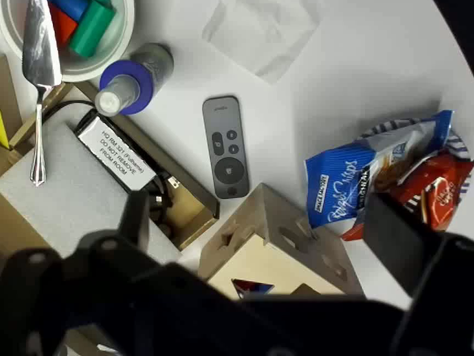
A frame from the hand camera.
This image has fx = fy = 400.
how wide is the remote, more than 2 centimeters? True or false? True
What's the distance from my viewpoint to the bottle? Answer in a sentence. The depth is 36.9 centimeters.
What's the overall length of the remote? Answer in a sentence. I'd say 13.8 centimeters.
